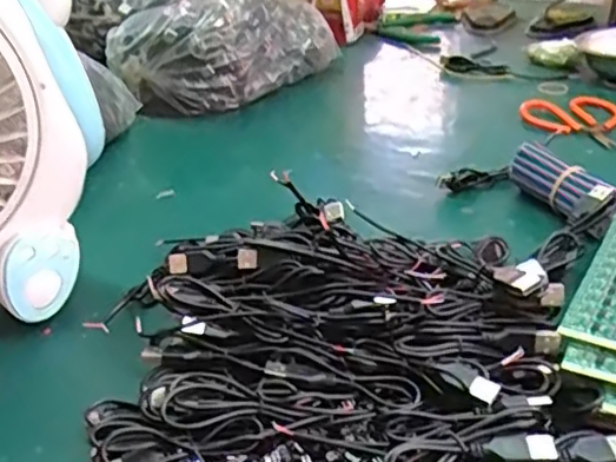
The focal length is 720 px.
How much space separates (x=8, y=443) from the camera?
0.38 m

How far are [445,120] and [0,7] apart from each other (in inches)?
17.38

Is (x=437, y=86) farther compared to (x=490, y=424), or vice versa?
(x=437, y=86)

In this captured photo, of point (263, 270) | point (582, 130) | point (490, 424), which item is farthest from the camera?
point (582, 130)

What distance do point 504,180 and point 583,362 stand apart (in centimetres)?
26.2

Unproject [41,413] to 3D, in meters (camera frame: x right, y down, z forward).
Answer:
(-0.148, 0.101, 0.394)

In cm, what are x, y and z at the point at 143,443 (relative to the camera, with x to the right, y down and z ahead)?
(-8.2, 10.6, 35.5)

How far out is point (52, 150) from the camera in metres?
0.43

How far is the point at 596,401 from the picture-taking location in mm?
347

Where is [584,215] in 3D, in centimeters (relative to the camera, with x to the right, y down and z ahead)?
(18.5, -1.1, 48.5)

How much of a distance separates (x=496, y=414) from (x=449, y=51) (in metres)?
0.62

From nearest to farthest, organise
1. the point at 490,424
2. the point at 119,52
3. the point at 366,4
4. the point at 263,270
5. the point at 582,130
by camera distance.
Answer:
1. the point at 490,424
2. the point at 263,270
3. the point at 582,130
4. the point at 119,52
5. the point at 366,4

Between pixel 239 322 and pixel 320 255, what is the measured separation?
64mm

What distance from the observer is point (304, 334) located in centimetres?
40.3

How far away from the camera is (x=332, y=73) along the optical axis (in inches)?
34.10

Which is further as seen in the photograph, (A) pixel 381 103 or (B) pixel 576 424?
(A) pixel 381 103

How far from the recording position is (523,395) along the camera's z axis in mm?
357

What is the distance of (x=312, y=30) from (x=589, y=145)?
1.084 ft

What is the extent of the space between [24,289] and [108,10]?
0.44m

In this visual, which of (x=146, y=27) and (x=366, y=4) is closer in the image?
(x=146, y=27)

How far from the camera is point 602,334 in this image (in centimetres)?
36.6

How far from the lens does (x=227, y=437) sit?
0.35 meters

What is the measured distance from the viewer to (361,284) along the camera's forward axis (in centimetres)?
42.1
